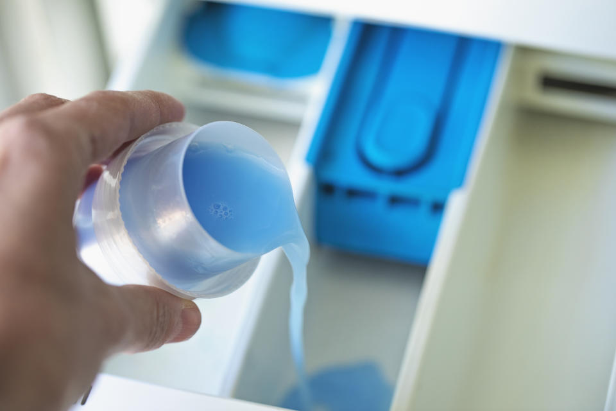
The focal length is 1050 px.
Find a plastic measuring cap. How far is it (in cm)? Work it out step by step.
Location: (166, 214)
Opposite edges: (164, 289), (174, 123)
Size in pixels = √((174 - 164)² + (289 - 123)²) = 166 px
Real size ≈ 5.2 cm
Depth = focal length · real size / size in pixels = 1050 · 5.2 / 166 = 32.9 cm
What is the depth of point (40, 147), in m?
0.278
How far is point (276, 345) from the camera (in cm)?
46.9
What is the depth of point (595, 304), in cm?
47.8
